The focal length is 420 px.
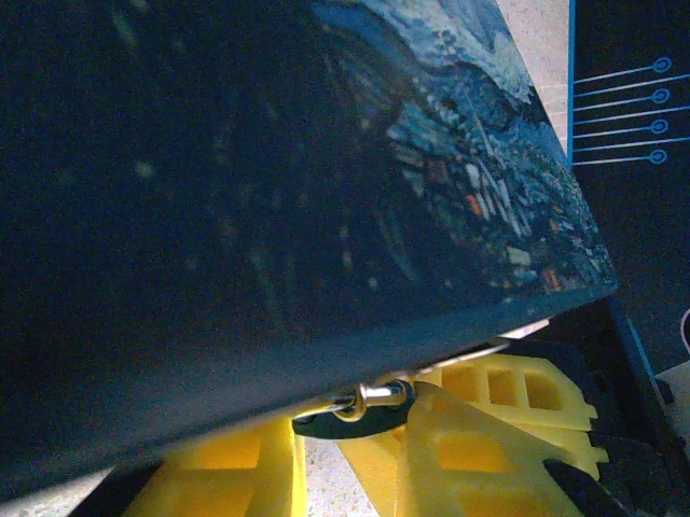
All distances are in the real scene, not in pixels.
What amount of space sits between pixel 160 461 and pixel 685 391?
0.15 metres

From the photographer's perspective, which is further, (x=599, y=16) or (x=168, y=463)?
(x=599, y=16)

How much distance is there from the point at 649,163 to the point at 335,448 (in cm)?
55.1

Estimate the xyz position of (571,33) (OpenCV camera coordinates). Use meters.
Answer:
(0.302, -0.298, 0.551)

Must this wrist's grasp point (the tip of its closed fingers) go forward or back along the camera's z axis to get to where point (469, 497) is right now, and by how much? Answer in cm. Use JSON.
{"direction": "back", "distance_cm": 3.6}

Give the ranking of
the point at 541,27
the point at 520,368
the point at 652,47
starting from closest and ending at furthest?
the point at 520,368 < the point at 541,27 < the point at 652,47

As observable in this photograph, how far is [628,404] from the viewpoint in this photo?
124mm

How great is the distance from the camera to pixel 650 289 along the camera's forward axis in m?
0.54

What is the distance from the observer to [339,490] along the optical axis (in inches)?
8.29

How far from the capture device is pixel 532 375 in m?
0.12

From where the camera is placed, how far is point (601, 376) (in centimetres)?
12.8

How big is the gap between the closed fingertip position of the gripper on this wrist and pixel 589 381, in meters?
0.08

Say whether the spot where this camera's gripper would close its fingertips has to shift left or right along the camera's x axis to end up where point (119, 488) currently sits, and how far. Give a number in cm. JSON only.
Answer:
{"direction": "left", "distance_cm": 3.1}

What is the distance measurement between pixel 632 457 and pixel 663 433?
2.0 centimetres

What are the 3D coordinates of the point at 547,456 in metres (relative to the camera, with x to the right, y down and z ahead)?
(0.030, 0.030, 0.062)

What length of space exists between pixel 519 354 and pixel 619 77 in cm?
57.8

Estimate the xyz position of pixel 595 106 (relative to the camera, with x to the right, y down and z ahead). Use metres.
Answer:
(0.337, -0.204, 0.558)

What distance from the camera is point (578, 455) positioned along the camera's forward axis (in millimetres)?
107

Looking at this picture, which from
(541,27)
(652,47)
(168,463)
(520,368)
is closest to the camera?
(168,463)

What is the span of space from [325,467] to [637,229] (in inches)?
21.24

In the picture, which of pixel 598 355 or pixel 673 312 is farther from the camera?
pixel 673 312

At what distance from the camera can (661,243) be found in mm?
529

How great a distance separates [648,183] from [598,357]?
0.52m

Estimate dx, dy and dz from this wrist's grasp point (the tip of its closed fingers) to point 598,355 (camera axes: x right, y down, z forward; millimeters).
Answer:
(81, -2, 42)

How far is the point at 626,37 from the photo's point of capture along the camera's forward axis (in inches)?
20.79

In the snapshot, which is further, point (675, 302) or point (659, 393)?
point (675, 302)

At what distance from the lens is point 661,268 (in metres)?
0.53
